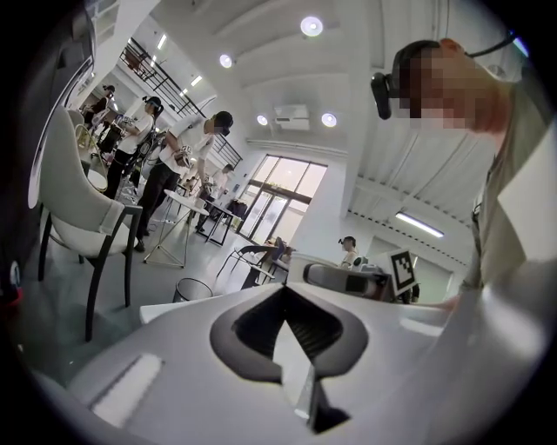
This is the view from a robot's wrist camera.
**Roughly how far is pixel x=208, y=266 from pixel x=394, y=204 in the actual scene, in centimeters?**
Around 360.7 cm

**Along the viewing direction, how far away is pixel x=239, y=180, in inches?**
Around 229.6 in

